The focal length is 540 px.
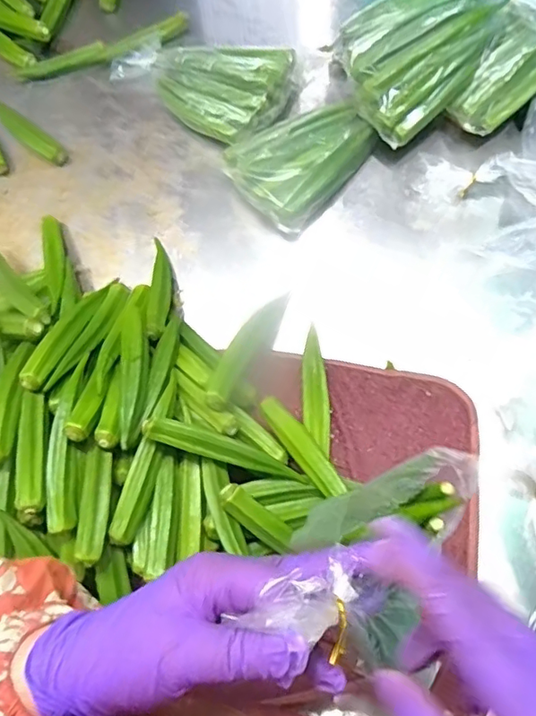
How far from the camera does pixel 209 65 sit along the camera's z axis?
59.0 centimetres

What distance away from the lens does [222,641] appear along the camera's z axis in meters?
0.220

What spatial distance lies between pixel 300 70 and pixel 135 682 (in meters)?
0.613

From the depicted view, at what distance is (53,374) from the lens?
46.0 centimetres

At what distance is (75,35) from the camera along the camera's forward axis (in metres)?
0.735

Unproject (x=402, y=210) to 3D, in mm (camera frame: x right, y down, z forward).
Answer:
(141, -155, 563)

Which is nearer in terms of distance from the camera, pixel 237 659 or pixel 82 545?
pixel 237 659

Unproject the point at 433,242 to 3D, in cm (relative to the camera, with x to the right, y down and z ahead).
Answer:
(16.9, -11.7, 54.6)

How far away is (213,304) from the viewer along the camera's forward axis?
575 millimetres

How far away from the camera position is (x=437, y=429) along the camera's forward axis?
0.475 meters

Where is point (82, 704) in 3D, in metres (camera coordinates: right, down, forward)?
(-0.079, 0.147, 0.228)

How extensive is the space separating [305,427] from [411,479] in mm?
182

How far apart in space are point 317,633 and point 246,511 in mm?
195

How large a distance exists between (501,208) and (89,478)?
1.562 feet

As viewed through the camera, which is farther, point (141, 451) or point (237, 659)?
point (141, 451)

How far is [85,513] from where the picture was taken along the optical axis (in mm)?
413

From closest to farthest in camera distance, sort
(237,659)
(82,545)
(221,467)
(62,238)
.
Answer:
(237,659), (82,545), (221,467), (62,238)

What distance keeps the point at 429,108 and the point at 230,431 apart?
376 mm

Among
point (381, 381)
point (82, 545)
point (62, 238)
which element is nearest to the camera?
point (82, 545)

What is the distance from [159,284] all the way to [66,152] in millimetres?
233

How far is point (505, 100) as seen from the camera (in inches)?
20.77

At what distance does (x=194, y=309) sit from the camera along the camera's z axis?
0.570 m

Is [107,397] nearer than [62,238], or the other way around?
[107,397]
